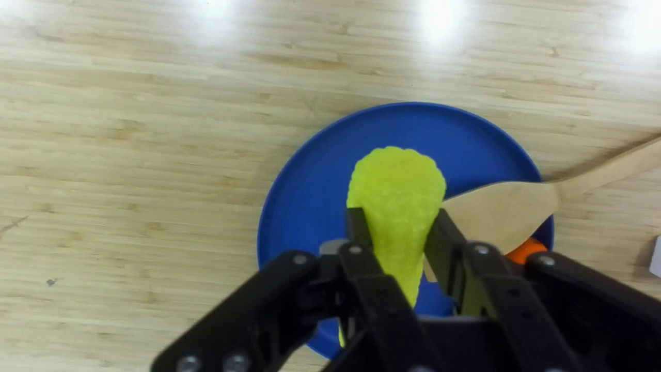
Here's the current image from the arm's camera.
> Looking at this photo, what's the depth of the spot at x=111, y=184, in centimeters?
31.9 cm
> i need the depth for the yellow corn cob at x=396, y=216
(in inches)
6.2 in
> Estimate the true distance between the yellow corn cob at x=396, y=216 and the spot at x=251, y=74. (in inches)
7.5 in
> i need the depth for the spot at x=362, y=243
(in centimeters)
13.2 cm
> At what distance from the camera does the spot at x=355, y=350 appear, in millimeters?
87 mm
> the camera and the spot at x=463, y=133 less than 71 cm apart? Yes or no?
yes
